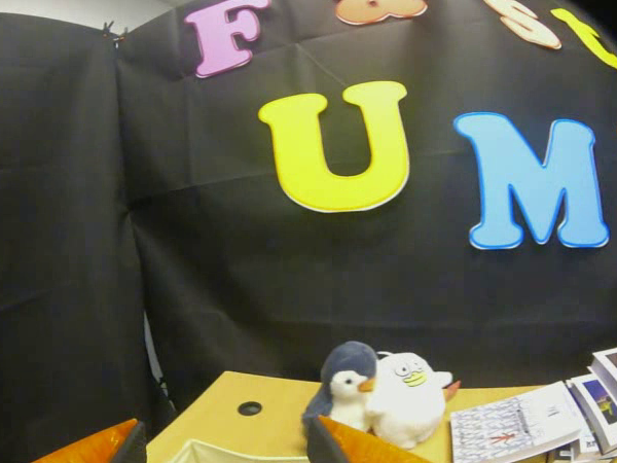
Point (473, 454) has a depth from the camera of 0.381 m.
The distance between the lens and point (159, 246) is 0.895 m.
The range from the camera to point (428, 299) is 0.666 m.
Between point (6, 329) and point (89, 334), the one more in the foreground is point (6, 329).
